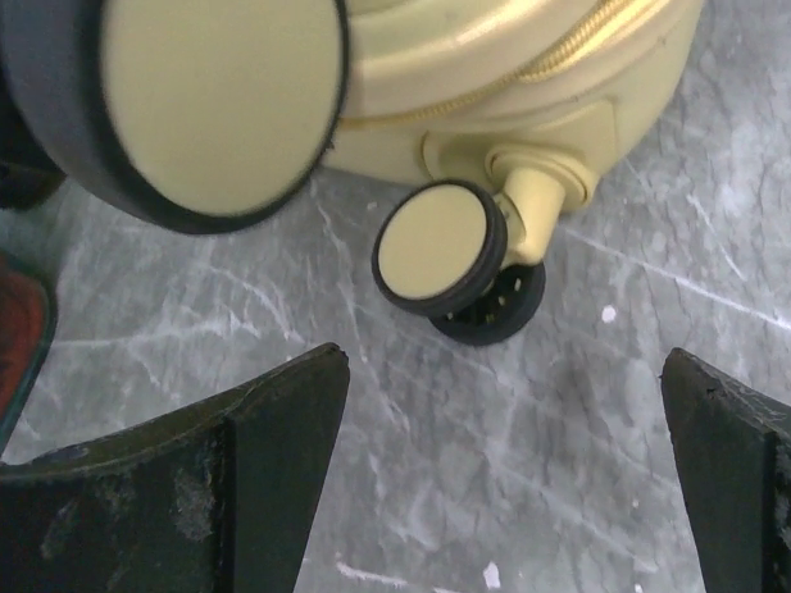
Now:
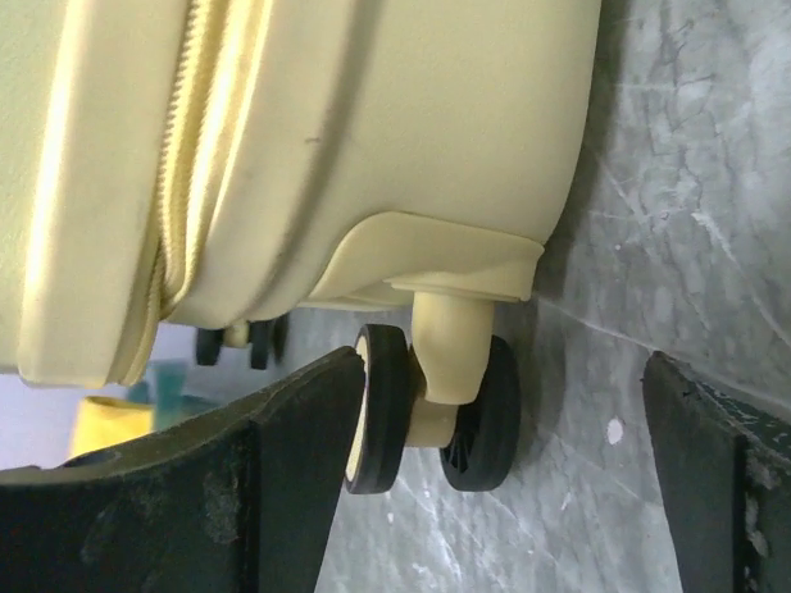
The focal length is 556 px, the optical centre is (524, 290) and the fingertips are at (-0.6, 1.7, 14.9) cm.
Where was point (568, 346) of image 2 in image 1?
[570, 254]
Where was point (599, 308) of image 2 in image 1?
[604, 234]
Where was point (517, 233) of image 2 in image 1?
[617, 157]
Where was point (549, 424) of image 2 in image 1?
[543, 307]
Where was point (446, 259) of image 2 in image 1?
[588, 153]
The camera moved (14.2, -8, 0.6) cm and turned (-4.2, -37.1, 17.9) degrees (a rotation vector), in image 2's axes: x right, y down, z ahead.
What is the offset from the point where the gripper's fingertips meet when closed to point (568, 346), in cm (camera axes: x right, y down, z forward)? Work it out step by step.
Same point in image 1: (570, 254)
Lens distortion: small
Corrected for the turn = (570, 254) rotated by (4.2, 37.1, -17.9) degrees = (987, 106)
Shift in x = 987 - 568 = 419 px
Pixels from centre = 987 - 524 = 463 px
Depth = (focal length * move right - pixels from centre * move ahead) / shift = (556 * 14.2 - 463 * 0.6) / 419 = (7895.2 - 277.8) / 419 = 7617.4 / 419 = 18.2 cm
Right of the camera = (x - centre x) * depth / focal length = (568 - 524) * 18.2 / 556 = 1.4 cm
Down from the camera = (y - centre y) * depth / focal length = (346 - 290) * 18.2 / 556 = 1.8 cm
From the fingertips = (right, down, depth) - fingertips = (1.4, 1.8, 18.2) - (-0.6, 1.7, 14.9) = (2.0, 0.1, 3.3) cm
Between the fingers? no
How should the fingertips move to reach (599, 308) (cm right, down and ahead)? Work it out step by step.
Same point in image 1: (604, 234)
Lens distortion: small
Corrected for the turn = (604, 234) rotated by (4.2, 37.1, -17.9) degrees = (1038, 58)
Shift in x = 1038 - 599 = 439 px
Pixels from centre = 1038 - 524 = 514 px
Depth = (focal length * move right - pixels from centre * move ahead) / shift = (556 * 14.2 - 514 * 0.6) / 439 = (7895.2 - 308.4) / 439 = 7586.8 / 439 = 17.3 cm
Right of the camera = (x - centre x) * depth / focal length = (599 - 524) * 17.3 / 556 = 2.3 cm
Down from the camera = (y - centre y) * depth / focal length = (308 - 290) * 17.3 / 556 = 0.6 cm
From the fingertips = (right, down, depth) - fingertips = (2.3, 0.6, 17.3) - (-0.6, 1.7, 14.9) = (2.9, -1.1, 2.4) cm
Between the fingers? no
